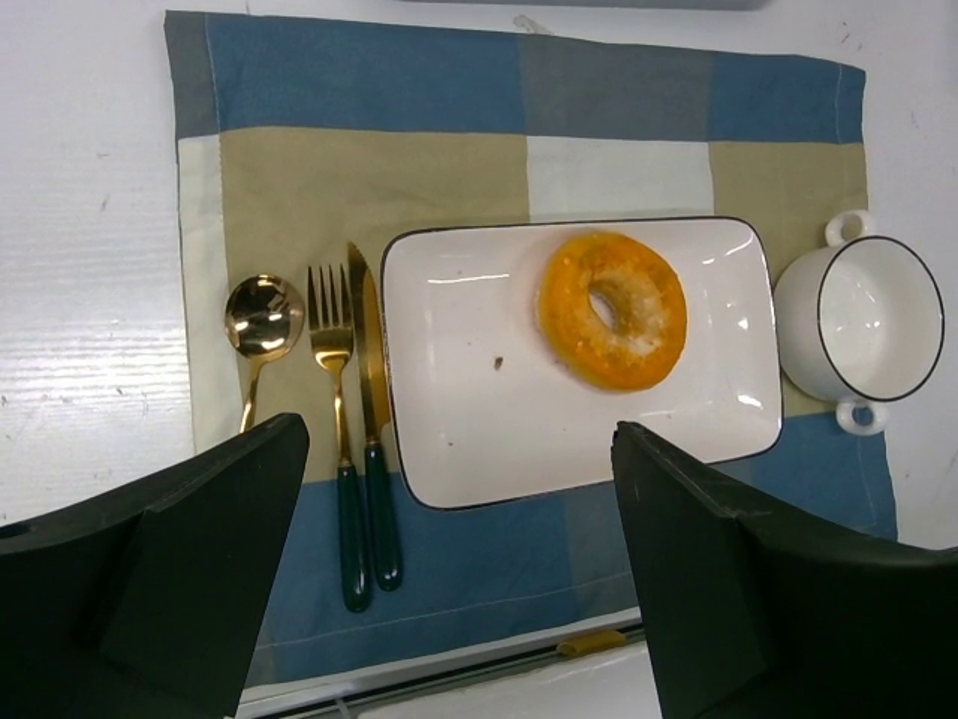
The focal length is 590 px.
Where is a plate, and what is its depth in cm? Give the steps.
Position in the image: (497, 423)
Edges: (569, 223), (595, 481)
Apparent size = √((595 − 569)² + (481 − 223)²) = 259 px
Physical size ≈ 15.6 cm
Depth = focal length × physical size / apparent size = 590 × 15.6 / 259 = 35.5 cm
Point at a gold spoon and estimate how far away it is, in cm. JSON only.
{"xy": [264, 306], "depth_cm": 30.8}
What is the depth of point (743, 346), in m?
0.382
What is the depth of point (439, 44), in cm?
34.6
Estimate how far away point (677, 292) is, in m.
0.342
